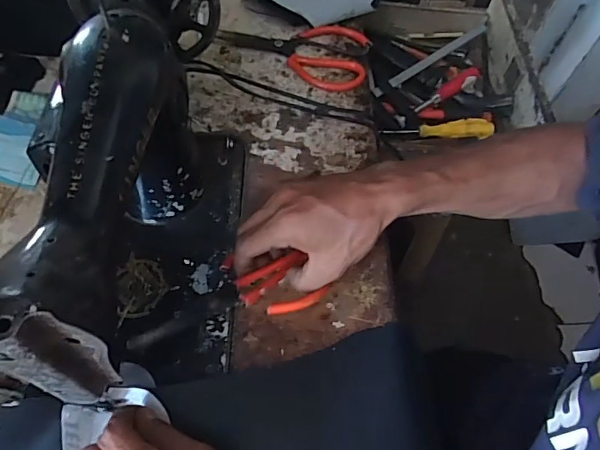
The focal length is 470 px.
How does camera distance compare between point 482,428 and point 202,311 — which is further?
point 482,428

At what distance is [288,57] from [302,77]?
40 millimetres

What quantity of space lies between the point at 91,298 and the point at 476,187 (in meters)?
0.310

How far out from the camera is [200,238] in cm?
46.6

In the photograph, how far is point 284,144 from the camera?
0.535 m

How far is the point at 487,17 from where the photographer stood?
0.808 meters

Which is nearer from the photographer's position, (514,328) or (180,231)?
(180,231)

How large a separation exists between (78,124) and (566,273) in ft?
4.603

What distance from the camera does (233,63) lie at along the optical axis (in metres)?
0.602

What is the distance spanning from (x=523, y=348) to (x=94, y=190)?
1.182 metres

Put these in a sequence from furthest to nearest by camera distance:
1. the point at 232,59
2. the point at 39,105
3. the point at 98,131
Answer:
the point at 232,59
the point at 39,105
the point at 98,131

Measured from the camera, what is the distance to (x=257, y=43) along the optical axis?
0.614 m

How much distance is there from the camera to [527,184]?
0.407m

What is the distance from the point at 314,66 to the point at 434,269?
30.92 inches

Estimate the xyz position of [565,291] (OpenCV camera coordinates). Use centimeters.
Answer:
(74.8, 18.7, 131.0)

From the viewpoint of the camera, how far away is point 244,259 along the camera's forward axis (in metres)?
0.388

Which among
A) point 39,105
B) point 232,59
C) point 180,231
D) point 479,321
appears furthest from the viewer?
point 479,321

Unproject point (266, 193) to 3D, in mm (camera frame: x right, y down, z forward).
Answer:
(-36, -34, 499)

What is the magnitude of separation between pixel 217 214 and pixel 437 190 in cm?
22.5

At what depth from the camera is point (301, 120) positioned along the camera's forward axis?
55.4 centimetres

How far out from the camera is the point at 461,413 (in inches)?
19.71

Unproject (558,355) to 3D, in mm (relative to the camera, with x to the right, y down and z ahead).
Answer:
(650, 328, 1169)
